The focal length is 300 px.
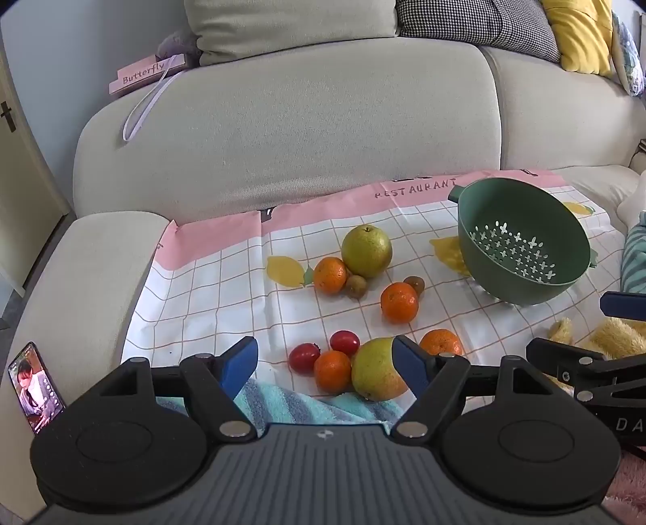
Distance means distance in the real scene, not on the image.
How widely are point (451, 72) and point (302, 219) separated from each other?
439mm

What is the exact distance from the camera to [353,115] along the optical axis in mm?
500

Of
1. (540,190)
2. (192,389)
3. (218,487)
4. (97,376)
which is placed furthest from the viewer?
(540,190)

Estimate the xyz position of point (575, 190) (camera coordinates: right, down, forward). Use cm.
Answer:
(55.2, -17.5, 47.4)

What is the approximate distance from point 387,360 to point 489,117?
22.60 inches

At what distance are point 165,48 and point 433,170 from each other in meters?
0.635

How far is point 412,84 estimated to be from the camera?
0.486 meters

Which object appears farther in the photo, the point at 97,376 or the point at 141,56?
the point at 141,56

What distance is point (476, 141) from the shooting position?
1.783 feet

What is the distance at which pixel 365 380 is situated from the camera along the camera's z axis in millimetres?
256

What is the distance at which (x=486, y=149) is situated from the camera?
555 millimetres

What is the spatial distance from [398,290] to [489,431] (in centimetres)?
26.9

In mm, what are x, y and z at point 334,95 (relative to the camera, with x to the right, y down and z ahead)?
(18, -317, 483)

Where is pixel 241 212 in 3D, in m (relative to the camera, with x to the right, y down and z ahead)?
(-0.157, -0.109, 0.547)

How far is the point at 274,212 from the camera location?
0.504 m

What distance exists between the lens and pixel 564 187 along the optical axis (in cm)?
48.7

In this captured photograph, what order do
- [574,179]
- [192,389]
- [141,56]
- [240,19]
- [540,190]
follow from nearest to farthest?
1. [192,389]
2. [540,190]
3. [240,19]
4. [141,56]
5. [574,179]

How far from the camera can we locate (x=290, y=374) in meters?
0.306

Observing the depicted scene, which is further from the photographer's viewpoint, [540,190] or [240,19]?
[240,19]

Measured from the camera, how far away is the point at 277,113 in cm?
48.4

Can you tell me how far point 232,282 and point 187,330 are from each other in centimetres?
9.5

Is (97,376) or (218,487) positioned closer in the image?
(218,487)

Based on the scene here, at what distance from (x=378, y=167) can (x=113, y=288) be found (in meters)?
0.512
